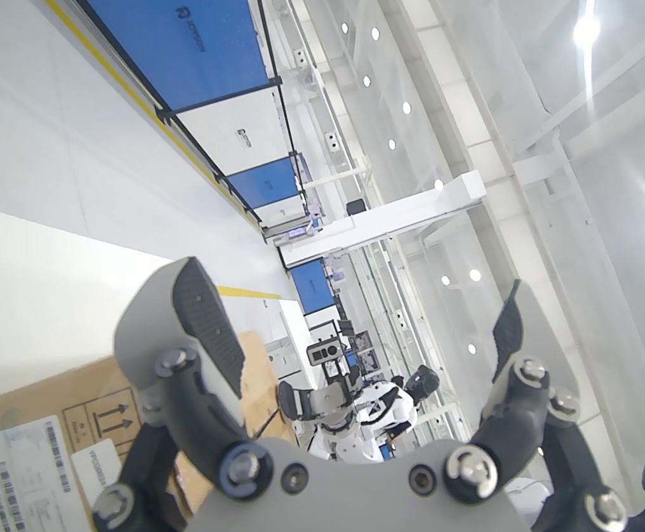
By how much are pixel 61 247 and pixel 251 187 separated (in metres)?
4.438

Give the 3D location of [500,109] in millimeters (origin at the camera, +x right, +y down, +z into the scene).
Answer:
(2802, -2493, 4442)

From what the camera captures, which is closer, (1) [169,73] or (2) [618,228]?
(1) [169,73]

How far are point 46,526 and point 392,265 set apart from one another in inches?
279.25

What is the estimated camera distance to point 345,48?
6.537 m

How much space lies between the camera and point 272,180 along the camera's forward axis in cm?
455.7

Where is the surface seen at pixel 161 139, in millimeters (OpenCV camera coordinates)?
(-1406, -1109, 2767)

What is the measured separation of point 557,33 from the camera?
3276 mm

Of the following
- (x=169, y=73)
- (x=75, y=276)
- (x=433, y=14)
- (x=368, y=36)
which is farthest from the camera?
(x=368, y=36)

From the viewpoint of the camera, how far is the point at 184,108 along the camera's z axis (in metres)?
2.893

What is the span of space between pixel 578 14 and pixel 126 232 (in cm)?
505.9

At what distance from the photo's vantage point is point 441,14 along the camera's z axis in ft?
15.556

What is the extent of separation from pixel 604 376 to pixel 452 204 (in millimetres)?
3810

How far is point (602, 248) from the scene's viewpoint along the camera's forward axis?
3.731 metres

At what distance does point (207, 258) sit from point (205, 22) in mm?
1842

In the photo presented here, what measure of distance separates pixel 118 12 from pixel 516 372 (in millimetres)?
2828

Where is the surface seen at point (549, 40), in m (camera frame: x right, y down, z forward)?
(2.897, -2.927, 3.411)

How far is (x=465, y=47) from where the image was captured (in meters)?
4.606

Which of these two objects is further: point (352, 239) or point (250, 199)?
point (352, 239)

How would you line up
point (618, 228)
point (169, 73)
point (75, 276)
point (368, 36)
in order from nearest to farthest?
point (75, 276), point (169, 73), point (618, 228), point (368, 36)

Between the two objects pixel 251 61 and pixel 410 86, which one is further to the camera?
pixel 410 86

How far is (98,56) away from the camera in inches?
82.17

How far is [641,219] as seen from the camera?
3.190 metres
